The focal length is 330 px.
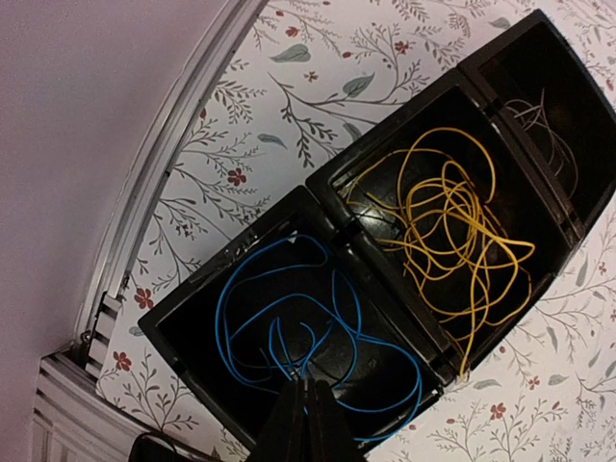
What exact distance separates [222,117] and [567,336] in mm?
379

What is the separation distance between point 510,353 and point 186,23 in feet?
1.407

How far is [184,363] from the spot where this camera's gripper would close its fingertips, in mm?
96

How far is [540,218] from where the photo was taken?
17.7 cm

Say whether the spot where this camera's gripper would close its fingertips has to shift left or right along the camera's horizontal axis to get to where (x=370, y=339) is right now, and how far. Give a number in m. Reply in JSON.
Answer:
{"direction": "right", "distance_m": 0.048}

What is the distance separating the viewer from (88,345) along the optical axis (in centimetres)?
28.0

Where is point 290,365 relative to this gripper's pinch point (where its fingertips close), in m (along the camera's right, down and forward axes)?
(-0.012, 0.053, 0.139)

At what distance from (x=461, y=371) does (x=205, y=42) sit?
0.341 metres

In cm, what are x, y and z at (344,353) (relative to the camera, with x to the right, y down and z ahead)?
(3.0, 9.6, 23.5)

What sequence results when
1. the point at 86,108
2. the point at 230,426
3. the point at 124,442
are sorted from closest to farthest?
1. the point at 230,426
2. the point at 86,108
3. the point at 124,442

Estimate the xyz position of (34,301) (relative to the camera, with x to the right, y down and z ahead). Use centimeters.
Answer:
(-23.3, 6.5, 21.1)

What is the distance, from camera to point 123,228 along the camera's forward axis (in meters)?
0.270

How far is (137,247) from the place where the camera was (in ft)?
0.811

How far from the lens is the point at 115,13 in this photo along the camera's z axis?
173 millimetres

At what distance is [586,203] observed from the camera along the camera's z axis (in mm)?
215

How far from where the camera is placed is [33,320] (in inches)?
8.42

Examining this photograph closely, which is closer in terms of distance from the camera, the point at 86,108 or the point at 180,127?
the point at 86,108

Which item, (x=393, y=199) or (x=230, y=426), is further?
(x=393, y=199)

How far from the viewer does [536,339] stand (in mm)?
240

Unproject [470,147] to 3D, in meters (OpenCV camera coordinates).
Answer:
(0.113, -0.054, 0.200)

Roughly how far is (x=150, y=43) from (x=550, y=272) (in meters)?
0.370

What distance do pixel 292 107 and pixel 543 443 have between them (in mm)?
422

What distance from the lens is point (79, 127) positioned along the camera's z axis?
20.0cm

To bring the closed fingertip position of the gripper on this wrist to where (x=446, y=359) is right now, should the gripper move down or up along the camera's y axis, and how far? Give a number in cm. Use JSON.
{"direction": "down", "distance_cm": 2.2}

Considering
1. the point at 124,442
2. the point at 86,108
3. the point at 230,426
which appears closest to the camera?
the point at 230,426

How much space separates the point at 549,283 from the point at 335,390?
18.4 centimetres

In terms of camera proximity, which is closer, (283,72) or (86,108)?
(86,108)
